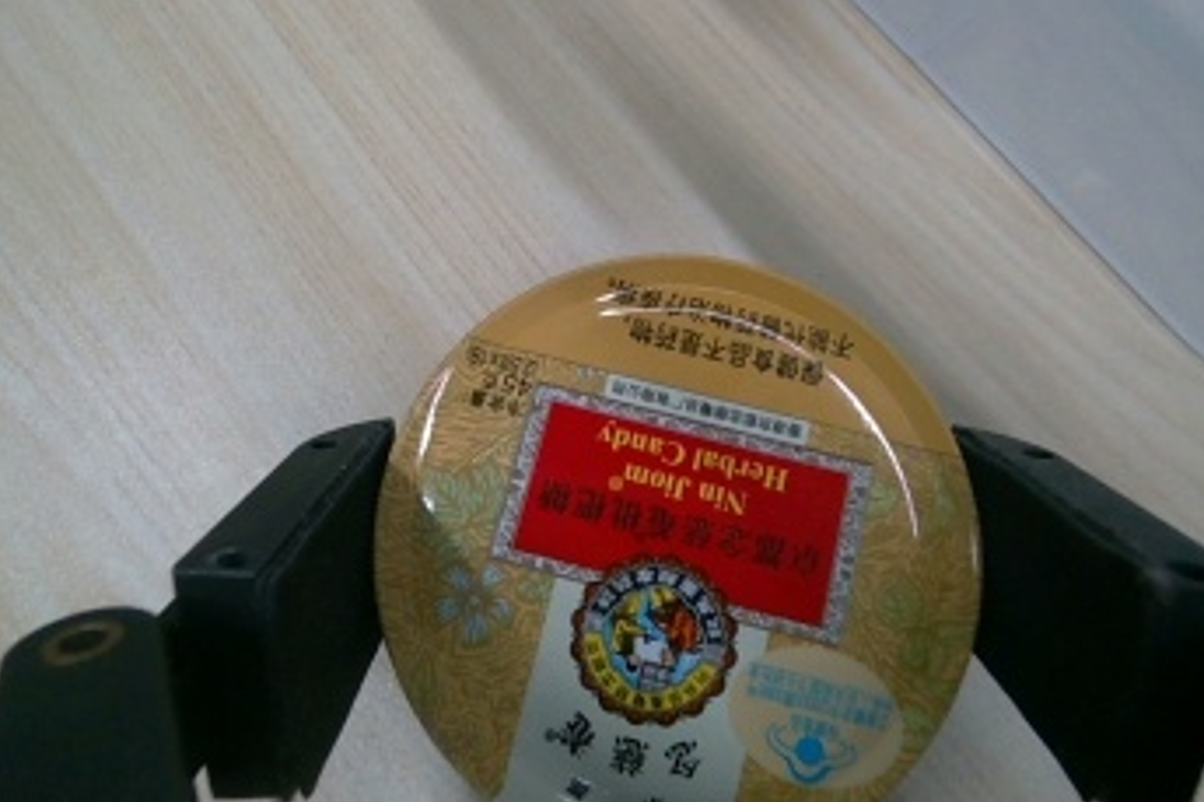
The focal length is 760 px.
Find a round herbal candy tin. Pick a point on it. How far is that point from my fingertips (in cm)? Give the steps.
Where the fingertips would meet: at (650, 453), depth ≈ 11.2 cm
Round herbal candy tin: at (677, 541), depth ≈ 7.4 cm
Ahead = object depth - fingertip depth = 7.4 - 11.2 = -3.8 cm
Right of the fingertips ≈ 0.0 cm
Down from the fingertips ≈ 0.6 cm
Straight-line distance = √(ahead² + right² + down²) = √((-3.8)² + 0.0² + 0.6²) = 3.8 cm
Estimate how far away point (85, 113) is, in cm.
13.5
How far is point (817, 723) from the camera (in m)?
0.071
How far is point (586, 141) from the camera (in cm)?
13.3
